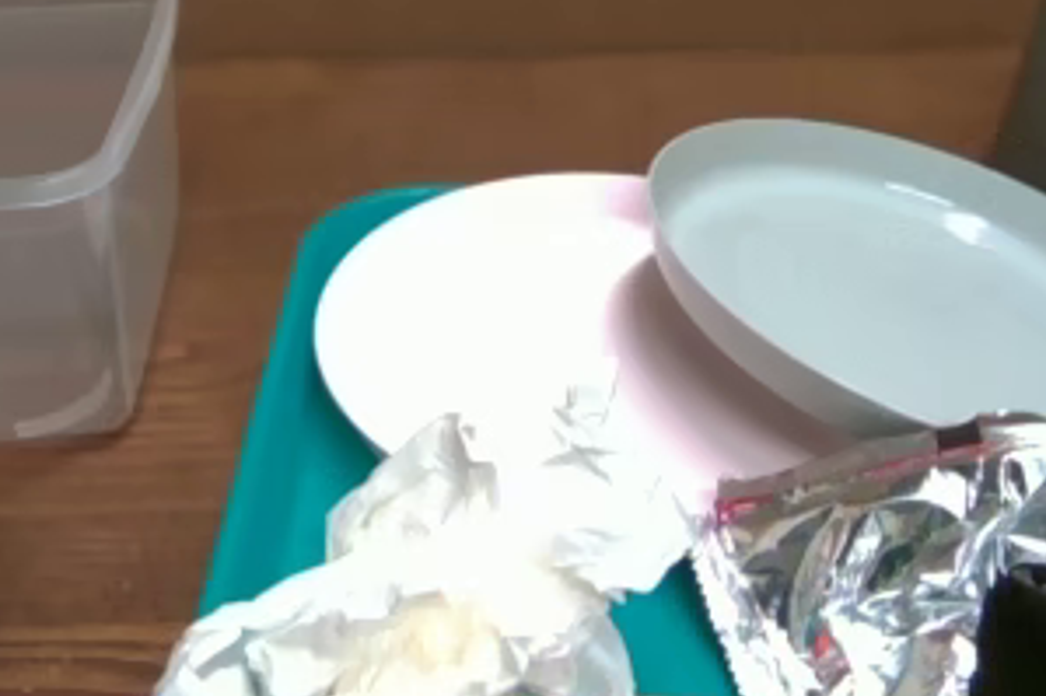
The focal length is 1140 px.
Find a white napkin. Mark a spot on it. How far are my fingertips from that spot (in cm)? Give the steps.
Where the fingertips would meet: pixel (431, 607), depth: about 9.5 cm
White napkin: pixel (519, 519), depth: about 24.7 cm
Ahead = object depth - fingertip depth = 24.7 - 9.5 = 15.2 cm
Right of the fingertips: about 1.8 cm
Down from the fingertips: about 3.5 cm
Straight-line distance = sqrt(ahead^2 + right^2 + down^2) = sqrt(15.2^2 + 1.8^2 + 3.5^2) = 15.7 cm
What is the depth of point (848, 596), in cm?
26.4
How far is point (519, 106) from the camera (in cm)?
56.9
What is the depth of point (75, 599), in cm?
30.8
